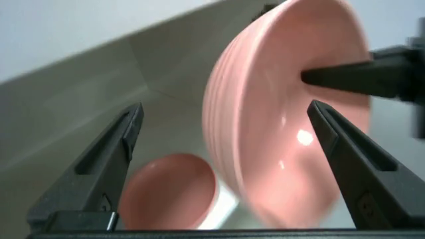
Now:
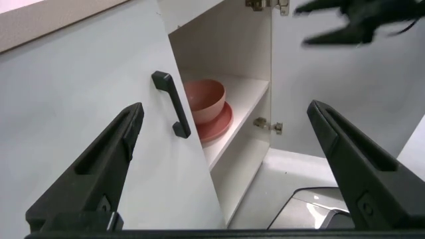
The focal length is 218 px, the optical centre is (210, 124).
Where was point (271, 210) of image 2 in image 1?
out of view
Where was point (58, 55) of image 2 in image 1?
out of view
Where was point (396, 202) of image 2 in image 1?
on the gripper
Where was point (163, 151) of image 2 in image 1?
out of view
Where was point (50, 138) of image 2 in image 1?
out of view
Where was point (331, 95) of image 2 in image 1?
hidden
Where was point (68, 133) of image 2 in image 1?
out of view
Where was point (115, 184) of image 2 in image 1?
on the gripper
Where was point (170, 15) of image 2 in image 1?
out of view
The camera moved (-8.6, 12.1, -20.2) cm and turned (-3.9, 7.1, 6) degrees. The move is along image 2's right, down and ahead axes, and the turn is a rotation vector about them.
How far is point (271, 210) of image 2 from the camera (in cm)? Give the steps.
In image 1: out of view, so can't triangulate
Depth ≈ 76.2 cm
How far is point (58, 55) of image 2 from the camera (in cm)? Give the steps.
In image 1: out of view, so can't triangulate
Depth ≈ 15.2 cm
